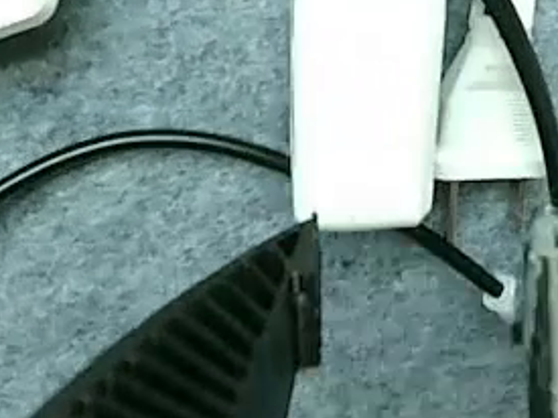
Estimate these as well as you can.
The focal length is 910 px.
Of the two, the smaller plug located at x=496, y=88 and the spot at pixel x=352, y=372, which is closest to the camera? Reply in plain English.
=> Looks like the smaller plug located at x=496, y=88.
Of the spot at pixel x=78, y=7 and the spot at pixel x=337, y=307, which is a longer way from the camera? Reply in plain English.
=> I'd go with the spot at pixel x=337, y=307.
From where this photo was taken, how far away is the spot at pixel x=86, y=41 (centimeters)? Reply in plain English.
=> The depth is 14.8 cm.
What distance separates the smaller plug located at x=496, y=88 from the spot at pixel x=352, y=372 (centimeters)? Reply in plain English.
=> 7.2 cm or so.
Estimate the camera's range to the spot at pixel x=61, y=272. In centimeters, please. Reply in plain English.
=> I'd say 17.2 cm.
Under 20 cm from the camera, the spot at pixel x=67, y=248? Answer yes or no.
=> yes
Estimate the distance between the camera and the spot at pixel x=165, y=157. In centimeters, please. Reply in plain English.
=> It's about 16.0 cm away.
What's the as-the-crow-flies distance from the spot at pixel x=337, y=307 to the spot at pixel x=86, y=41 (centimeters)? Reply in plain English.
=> I get 7.1 cm.
